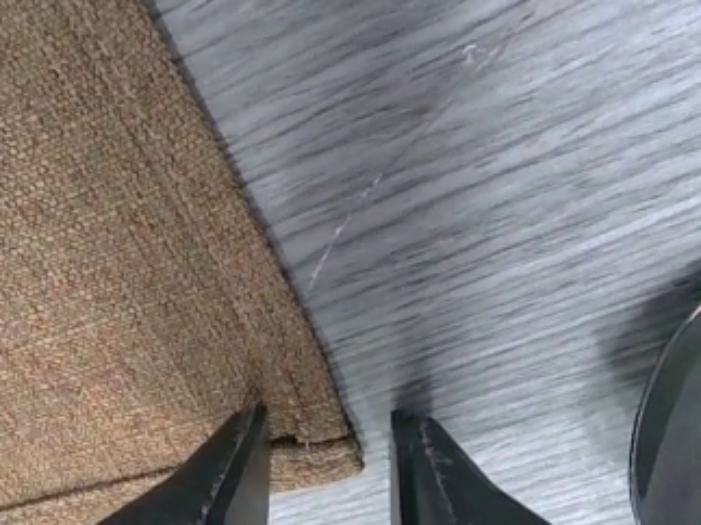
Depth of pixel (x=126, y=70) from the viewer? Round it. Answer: 12 centimeters
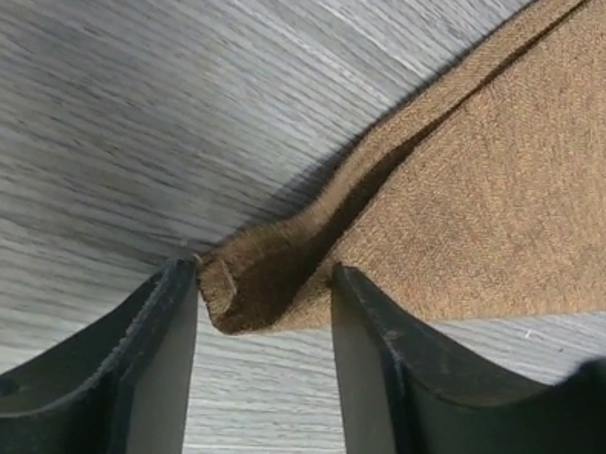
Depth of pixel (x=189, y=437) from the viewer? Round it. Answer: 18 centimeters
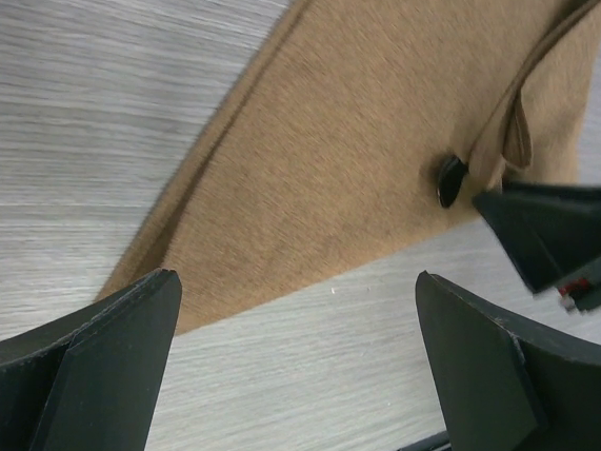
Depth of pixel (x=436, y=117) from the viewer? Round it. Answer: 30 centimeters
